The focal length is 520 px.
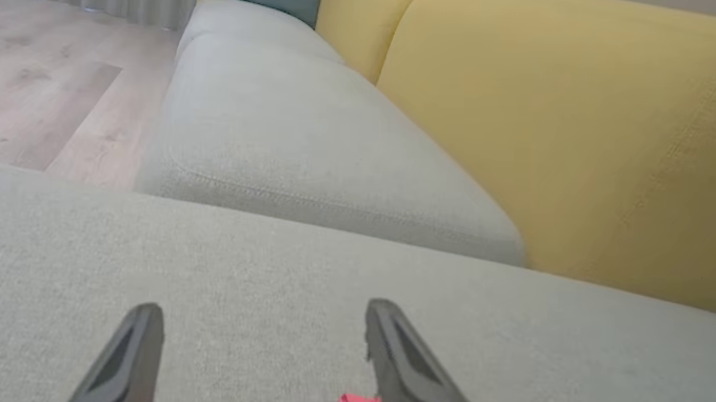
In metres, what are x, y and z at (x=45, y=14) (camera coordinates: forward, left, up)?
(2.807, 1.765, 1.084)

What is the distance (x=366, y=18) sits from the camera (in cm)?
197.2

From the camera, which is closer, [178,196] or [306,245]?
[306,245]

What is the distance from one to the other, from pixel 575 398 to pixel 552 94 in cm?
66.6

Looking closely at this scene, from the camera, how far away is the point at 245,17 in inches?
78.85

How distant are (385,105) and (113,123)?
3.000 ft

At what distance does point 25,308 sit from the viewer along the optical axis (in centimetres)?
26.1

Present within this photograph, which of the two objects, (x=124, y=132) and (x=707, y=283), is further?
(x=124, y=132)

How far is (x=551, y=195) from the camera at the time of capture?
2.830 ft

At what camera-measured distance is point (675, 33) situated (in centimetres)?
79.0

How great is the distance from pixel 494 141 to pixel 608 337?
62.0 centimetres

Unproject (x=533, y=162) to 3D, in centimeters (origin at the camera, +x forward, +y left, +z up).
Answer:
(92.0, -28.0, 5.8)

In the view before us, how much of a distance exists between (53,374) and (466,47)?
1166mm

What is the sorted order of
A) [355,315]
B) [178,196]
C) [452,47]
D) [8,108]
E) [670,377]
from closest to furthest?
[355,315]
[670,377]
[178,196]
[452,47]
[8,108]

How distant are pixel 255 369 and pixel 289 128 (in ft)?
1.856

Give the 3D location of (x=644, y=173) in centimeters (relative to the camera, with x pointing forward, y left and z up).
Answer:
(74.1, -36.3, 3.2)

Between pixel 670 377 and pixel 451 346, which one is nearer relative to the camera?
pixel 451 346

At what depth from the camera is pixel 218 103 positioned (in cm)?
82.8

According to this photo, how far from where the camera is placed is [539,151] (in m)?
0.914

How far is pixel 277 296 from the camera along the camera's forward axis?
0.352 meters

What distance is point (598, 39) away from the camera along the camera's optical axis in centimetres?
88.9

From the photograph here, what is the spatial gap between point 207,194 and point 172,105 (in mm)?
297

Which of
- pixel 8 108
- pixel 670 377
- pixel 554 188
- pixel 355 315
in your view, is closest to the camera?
pixel 355 315
